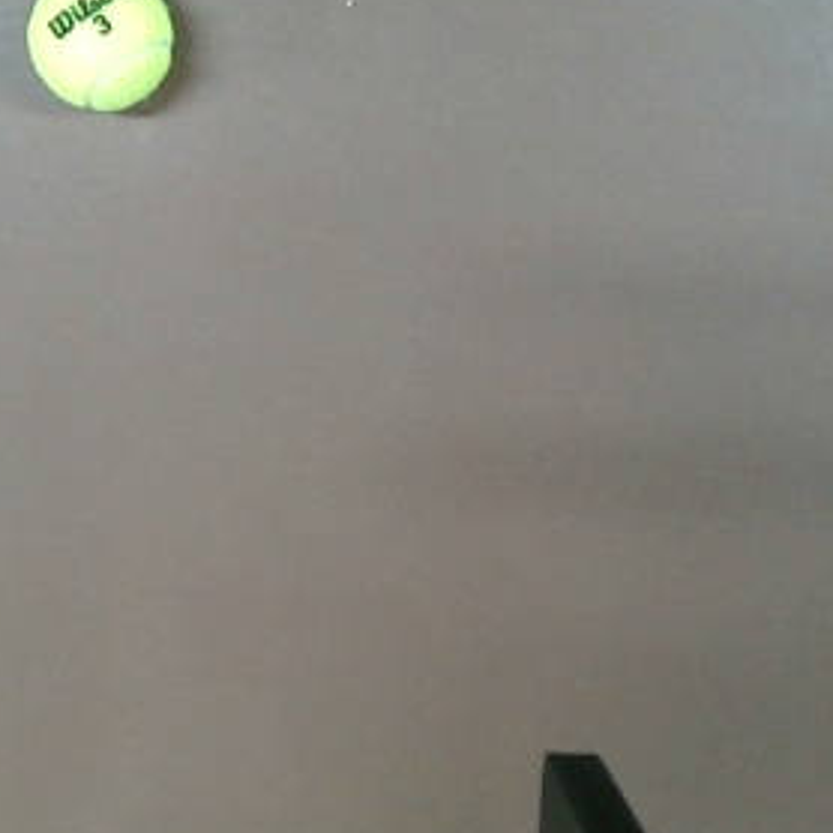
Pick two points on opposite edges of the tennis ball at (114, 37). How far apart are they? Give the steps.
Actual size ≈ 6.7 cm
Edges: (28, 37), (172, 37)
Size in pixels = 172 − 28 = 144 px
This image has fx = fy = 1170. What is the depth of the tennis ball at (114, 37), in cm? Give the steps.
Depth = focal length × actual size / size in pixels = 1170 × 6.7 / 144 = 54.4 cm
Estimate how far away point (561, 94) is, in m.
0.591
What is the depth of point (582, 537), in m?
0.641
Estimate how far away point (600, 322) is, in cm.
61.5
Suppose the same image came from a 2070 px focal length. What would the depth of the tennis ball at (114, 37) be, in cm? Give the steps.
Depth = focal length × actual size / size in pixels = 2070 × 6.7 / 144 = 96.3 cm
